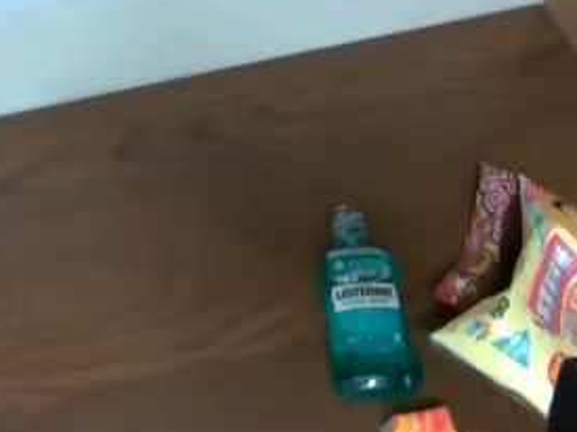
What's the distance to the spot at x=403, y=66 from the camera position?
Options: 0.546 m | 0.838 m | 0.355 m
0.838 m

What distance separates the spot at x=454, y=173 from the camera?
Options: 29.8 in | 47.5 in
29.8 in

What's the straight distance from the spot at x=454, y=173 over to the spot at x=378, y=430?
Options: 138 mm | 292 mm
292 mm

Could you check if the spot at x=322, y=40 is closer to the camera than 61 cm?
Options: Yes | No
No

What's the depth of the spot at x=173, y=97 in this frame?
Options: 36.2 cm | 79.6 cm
79.6 cm

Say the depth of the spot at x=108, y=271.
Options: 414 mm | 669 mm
669 mm

